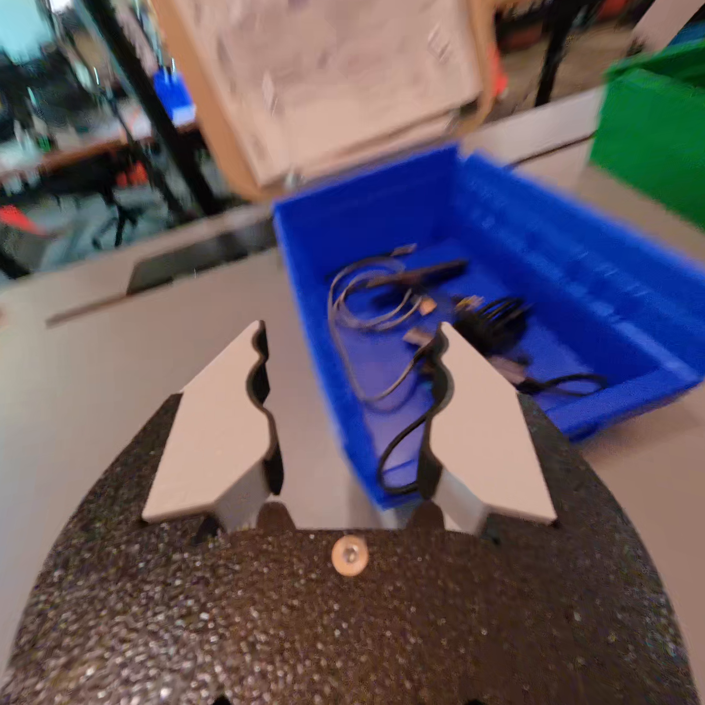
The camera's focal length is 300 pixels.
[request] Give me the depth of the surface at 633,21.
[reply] 326.2cm
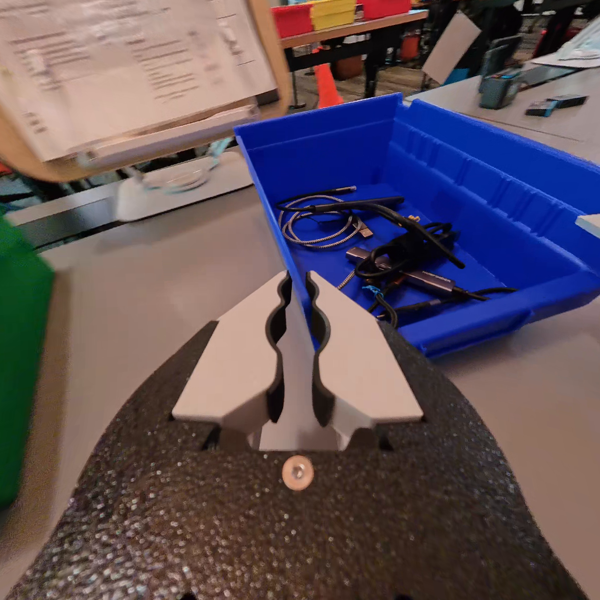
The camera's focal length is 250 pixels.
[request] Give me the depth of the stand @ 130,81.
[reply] 27.3cm
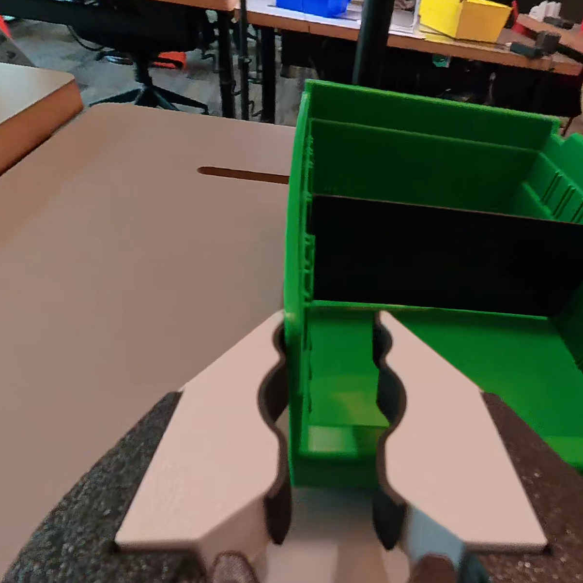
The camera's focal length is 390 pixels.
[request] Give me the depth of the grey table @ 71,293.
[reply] 27.4cm
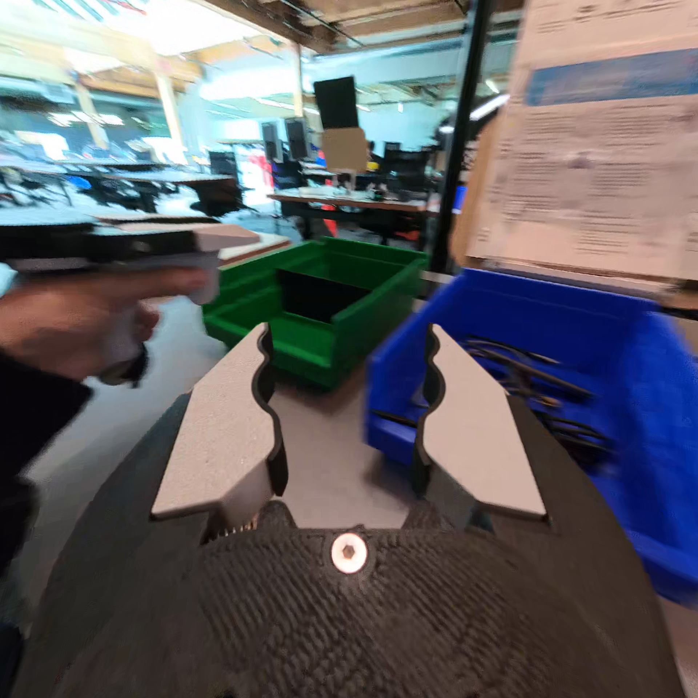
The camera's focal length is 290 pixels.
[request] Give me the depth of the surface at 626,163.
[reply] 37.7cm
